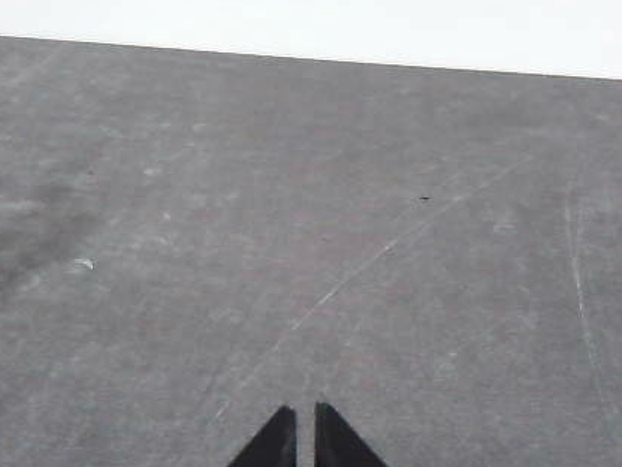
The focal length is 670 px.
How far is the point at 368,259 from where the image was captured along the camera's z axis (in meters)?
0.389

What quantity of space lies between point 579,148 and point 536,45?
18.1cm

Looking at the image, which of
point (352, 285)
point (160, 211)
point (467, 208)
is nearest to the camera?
point (352, 285)

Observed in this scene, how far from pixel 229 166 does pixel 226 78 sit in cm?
19.1

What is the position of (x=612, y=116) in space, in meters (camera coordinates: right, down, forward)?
(0.272, -0.106, 0.622)

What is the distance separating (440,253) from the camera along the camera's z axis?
399 millimetres

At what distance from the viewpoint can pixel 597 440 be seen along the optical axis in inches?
11.01

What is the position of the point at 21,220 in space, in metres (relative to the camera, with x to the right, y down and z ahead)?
(-0.171, -0.007, 0.399)

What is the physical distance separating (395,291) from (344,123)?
236 millimetres

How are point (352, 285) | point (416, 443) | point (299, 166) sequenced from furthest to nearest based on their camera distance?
point (299, 166), point (352, 285), point (416, 443)

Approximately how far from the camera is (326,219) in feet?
1.396

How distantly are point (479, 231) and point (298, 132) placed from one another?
0.183 metres

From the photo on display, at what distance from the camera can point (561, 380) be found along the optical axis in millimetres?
311

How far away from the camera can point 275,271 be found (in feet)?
1.220

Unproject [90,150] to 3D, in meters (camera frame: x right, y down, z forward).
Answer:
(-0.158, -0.060, 0.487)

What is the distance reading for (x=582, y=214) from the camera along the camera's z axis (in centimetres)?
45.1

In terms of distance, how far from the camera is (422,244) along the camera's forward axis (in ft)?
1.331

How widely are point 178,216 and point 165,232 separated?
2.2cm

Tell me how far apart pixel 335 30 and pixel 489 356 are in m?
0.454

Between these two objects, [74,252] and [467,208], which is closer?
[74,252]

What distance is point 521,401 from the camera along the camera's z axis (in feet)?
0.972

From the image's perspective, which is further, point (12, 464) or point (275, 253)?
point (275, 253)

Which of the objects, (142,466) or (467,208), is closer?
(142,466)
